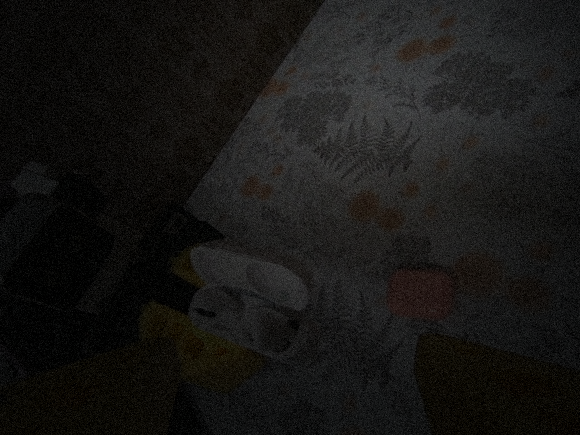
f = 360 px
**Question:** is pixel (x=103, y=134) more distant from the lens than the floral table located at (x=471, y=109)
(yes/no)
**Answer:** Yes.

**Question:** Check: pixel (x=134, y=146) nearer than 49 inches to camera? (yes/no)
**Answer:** Yes.

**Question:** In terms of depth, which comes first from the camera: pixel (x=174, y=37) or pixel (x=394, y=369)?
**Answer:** Pixel (x=394, y=369) is closer to the camera.

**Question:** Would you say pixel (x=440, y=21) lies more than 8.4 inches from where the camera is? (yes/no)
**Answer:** Yes.

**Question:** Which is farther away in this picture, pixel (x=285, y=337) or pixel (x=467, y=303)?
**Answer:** I'd go with pixel (x=467, y=303).

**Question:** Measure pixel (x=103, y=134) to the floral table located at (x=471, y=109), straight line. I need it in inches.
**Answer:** About 22.7 inches, straight-line.

